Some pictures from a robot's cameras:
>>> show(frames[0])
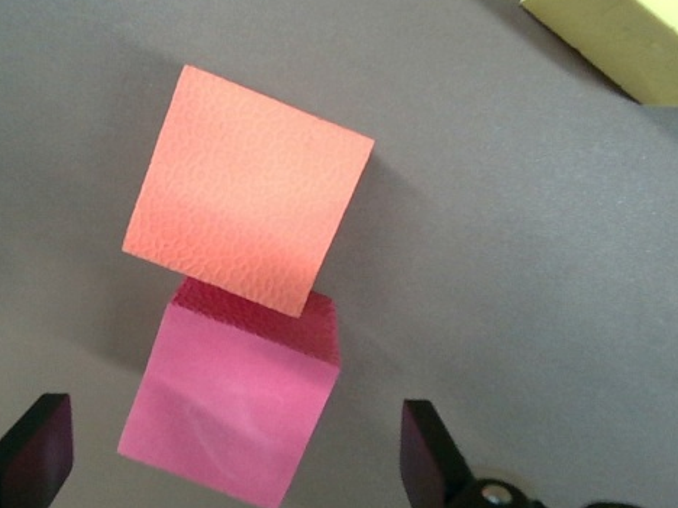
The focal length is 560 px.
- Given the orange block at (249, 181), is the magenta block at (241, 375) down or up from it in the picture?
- Down.
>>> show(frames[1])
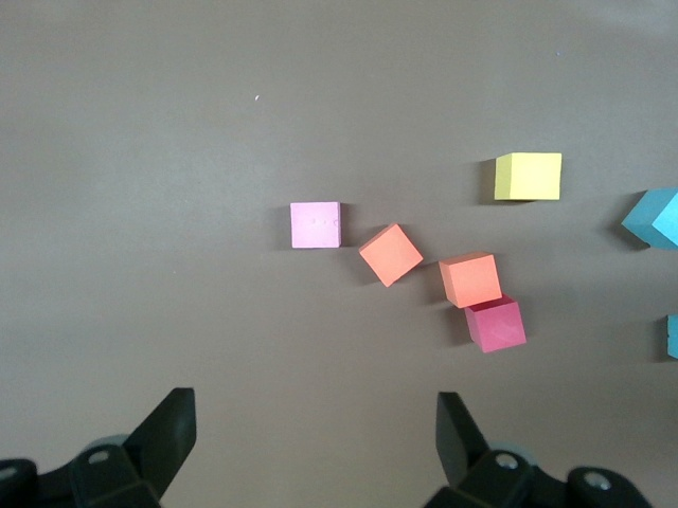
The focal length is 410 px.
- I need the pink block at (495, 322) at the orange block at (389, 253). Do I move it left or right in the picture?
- Left.
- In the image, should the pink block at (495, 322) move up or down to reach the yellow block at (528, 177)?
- Up.
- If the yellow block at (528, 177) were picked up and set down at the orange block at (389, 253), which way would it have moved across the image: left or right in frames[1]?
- Left.
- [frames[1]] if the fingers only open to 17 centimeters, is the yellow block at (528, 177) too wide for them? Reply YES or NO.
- NO.
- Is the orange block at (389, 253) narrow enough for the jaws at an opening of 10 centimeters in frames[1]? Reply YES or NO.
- YES.
